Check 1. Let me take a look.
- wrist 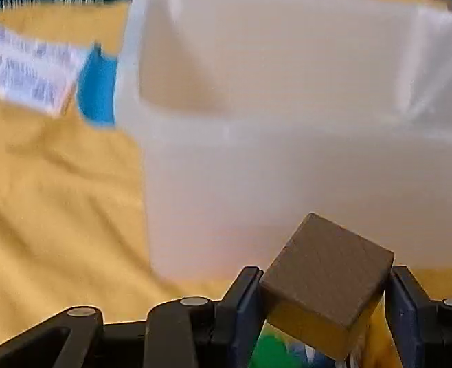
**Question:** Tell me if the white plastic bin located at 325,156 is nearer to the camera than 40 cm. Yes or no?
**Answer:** Yes.

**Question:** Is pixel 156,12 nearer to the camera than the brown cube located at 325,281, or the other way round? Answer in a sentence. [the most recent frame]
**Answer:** Depth-wise, of the brown cube located at 325,281 and pixel 156,12, the nearer is the brown cube located at 325,281.

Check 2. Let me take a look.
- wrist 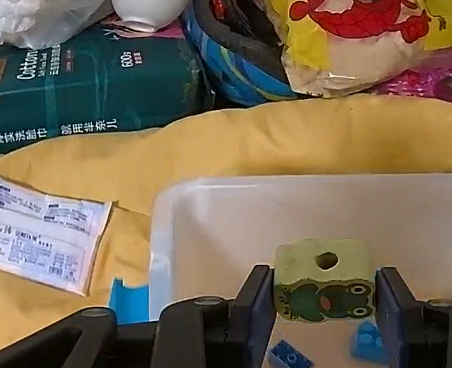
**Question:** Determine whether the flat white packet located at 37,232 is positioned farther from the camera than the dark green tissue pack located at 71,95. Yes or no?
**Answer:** No.

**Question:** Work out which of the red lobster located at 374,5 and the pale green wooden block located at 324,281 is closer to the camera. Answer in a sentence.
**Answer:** From the camera's viewpoint, the closer of the red lobster located at 374,5 and the pale green wooden block located at 324,281 is the pale green wooden block.

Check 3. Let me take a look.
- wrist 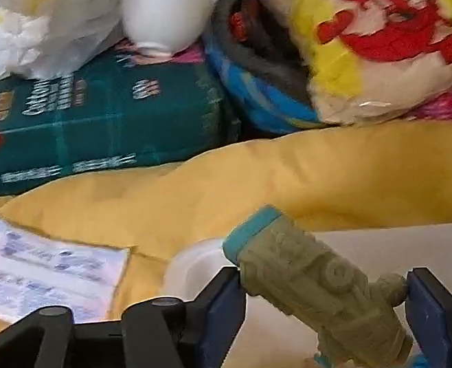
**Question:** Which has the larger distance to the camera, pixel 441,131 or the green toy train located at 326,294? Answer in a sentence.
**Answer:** Depth comparison of pixel 441,131 and the green toy train located at 326,294: the farther is pixel 441,131.

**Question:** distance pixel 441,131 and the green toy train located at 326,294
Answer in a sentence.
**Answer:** The distance of pixel 441,131 from the green toy train located at 326,294 is about 35.5 cm.

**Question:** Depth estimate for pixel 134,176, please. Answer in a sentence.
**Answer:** In this image, the depth of pixel 134,176 is roughly 46.5 cm.

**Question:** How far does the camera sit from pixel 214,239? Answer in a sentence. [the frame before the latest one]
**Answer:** Seen from the camera, pixel 214,239 lies at a depth of 34.0 cm.

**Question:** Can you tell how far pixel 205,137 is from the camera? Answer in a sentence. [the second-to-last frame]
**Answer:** The z-distance from the camera to pixel 205,137 is 48.6 cm.

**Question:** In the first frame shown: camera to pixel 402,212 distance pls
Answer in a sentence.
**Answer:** The camera sees pixel 402,212 at a depth of 30.0 cm.

